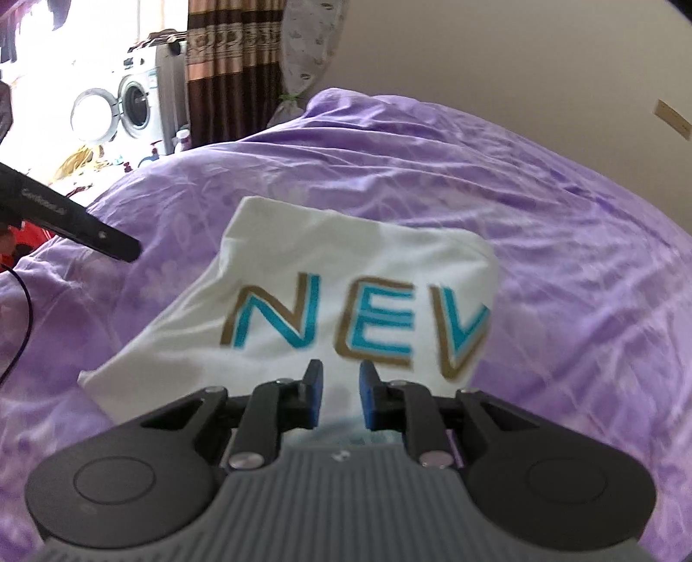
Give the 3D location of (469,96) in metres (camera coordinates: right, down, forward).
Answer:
(0.608, -0.954, 1.286)

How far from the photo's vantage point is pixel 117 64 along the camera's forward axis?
1.282 m

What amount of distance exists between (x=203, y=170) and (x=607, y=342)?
0.529 m

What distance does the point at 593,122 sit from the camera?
1014 millimetres

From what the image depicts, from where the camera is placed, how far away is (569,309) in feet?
0.992

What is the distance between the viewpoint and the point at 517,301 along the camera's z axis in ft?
0.984

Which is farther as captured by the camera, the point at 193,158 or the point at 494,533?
the point at 193,158

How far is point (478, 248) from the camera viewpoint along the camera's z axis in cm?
27.5

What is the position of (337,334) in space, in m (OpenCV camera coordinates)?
(-0.005, 0.030, 0.217)

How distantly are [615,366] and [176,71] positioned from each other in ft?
6.914

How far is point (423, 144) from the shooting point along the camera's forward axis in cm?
50.9

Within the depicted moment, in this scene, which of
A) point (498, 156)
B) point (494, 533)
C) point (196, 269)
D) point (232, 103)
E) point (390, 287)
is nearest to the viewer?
point (494, 533)

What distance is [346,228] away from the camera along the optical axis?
0.297m

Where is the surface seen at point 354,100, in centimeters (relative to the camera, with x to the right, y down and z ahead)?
(2.0, -40.4, 60.2)

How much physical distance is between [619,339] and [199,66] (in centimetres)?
156.6

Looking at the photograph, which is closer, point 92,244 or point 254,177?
point 92,244

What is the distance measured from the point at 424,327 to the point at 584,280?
0.297 metres

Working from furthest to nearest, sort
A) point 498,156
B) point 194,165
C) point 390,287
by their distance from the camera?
1. point 498,156
2. point 194,165
3. point 390,287

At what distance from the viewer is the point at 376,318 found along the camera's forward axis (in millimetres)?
227

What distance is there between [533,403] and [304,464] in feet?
0.807

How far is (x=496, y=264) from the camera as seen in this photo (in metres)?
0.270

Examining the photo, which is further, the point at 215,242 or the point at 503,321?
the point at 215,242

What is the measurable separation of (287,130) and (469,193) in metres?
0.319
